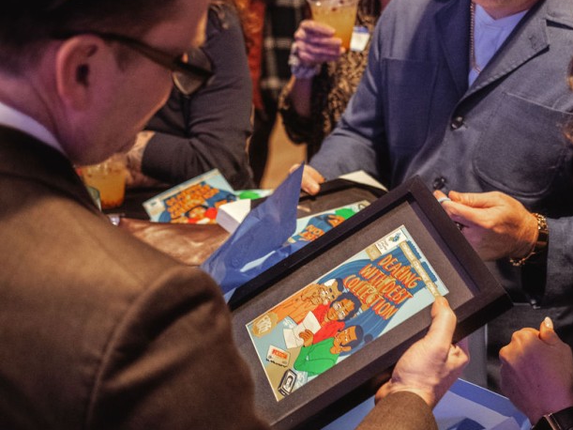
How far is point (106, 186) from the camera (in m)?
2.221
